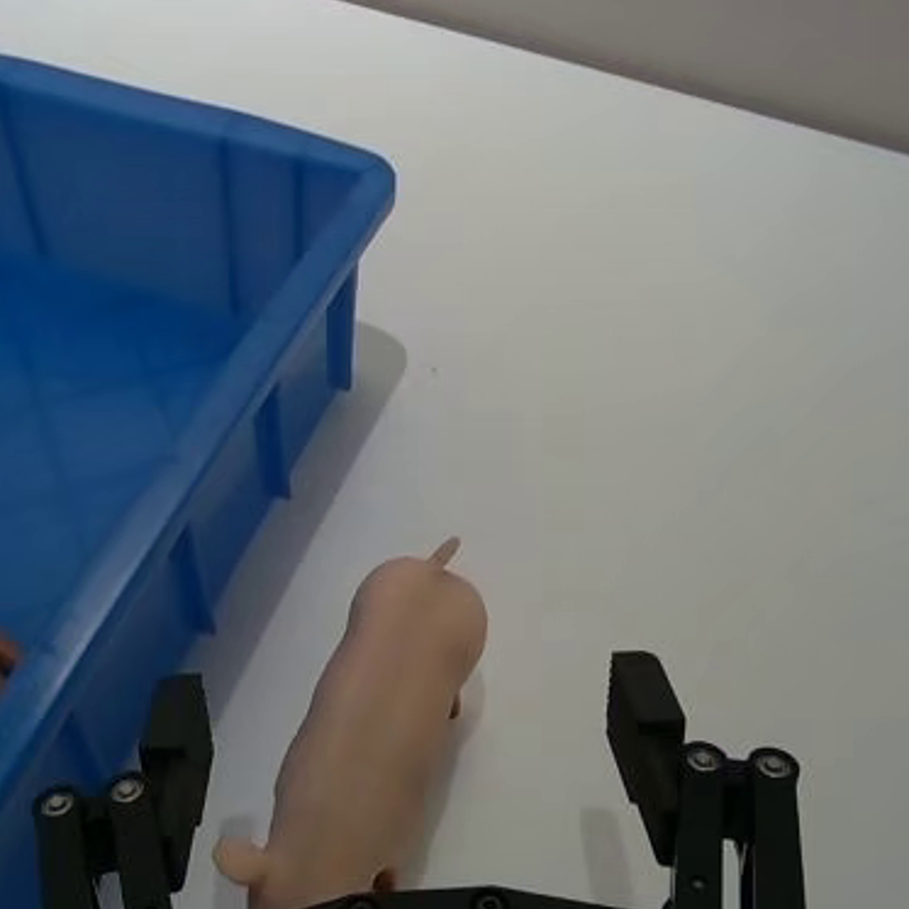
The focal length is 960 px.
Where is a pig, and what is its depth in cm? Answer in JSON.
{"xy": [371, 744], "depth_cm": 18.4}
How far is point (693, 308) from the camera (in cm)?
34.2
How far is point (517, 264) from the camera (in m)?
0.354
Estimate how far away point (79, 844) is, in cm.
14.0
